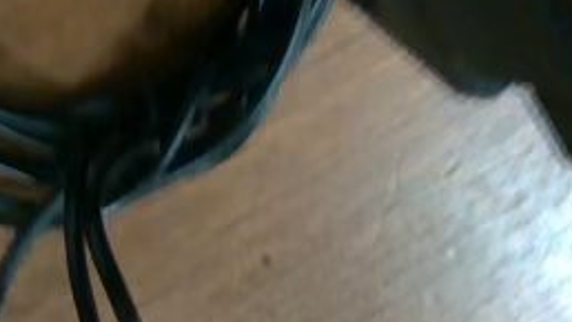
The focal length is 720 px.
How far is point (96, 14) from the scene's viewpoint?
0.155 meters

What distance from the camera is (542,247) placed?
203mm

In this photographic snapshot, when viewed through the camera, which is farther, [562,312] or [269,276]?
[562,312]

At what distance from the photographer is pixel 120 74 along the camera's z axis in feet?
0.521

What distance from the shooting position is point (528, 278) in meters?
0.204

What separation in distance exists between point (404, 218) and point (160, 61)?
0.074 metres

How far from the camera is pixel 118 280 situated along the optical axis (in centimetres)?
16.1

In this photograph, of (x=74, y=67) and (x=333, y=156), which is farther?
(x=333, y=156)

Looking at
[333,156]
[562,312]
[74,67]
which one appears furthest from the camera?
[562,312]

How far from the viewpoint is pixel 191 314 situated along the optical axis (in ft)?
0.577

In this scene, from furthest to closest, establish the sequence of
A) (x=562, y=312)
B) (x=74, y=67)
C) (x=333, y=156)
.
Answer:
(x=562, y=312) > (x=333, y=156) > (x=74, y=67)

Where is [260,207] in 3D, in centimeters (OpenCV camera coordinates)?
(-0.7, 1.1, 17.5)

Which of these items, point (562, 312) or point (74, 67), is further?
point (562, 312)

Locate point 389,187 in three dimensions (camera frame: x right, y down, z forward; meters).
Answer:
(0.026, 0.007, 0.185)

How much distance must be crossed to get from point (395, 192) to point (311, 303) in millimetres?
36

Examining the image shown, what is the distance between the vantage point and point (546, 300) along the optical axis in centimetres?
20.8

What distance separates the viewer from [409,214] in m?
0.188

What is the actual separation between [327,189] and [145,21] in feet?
0.196

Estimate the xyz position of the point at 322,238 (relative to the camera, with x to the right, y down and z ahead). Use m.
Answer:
(0.009, 0.020, 0.182)

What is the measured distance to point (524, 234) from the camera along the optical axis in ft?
0.657

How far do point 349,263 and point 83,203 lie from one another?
70mm

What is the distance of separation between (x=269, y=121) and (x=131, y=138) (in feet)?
0.109

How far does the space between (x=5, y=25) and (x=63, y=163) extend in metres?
0.031
